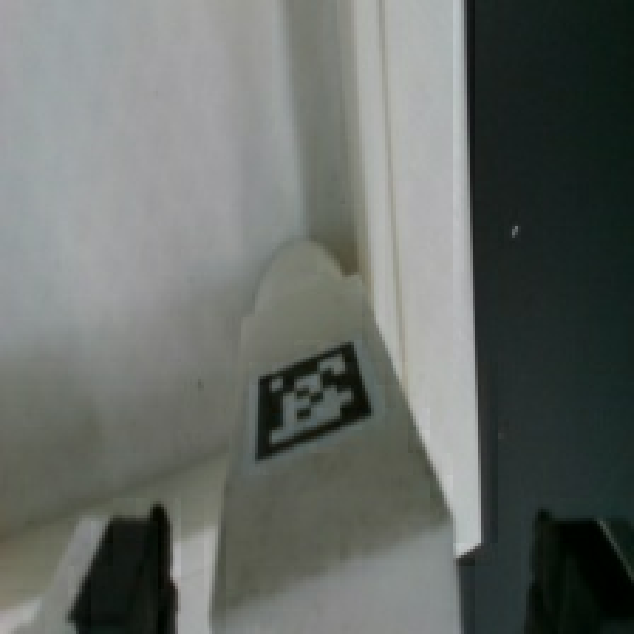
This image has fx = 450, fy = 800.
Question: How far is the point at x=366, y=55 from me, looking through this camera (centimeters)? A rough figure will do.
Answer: about 11 cm

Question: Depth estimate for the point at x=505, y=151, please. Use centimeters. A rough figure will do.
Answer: about 15 cm

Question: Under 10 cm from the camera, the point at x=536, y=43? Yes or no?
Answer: no

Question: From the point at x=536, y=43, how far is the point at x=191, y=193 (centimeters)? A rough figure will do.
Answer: about 11 cm

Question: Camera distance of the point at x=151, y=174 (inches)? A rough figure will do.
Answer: about 5 in

